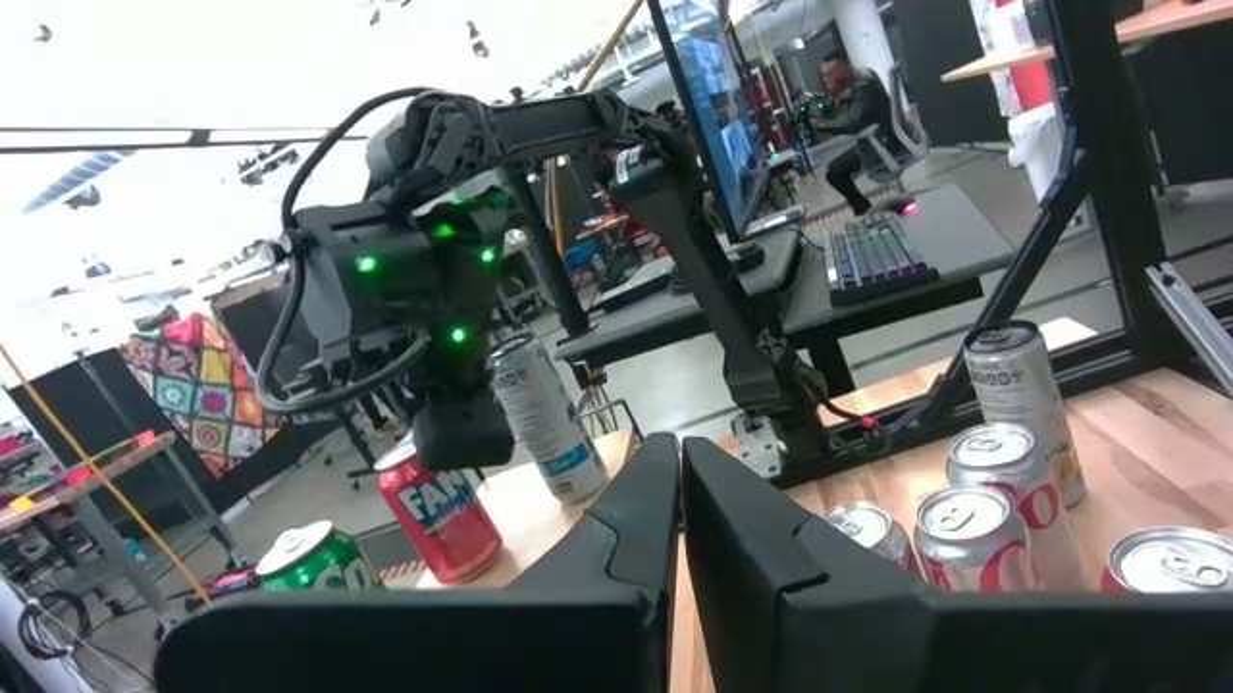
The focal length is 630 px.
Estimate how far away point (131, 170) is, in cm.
430.0
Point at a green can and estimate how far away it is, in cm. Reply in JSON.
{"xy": [314, 559], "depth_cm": 39.8}
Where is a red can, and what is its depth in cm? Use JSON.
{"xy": [430, 497], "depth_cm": 51.4}
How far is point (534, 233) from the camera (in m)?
1.202
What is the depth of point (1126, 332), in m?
0.627
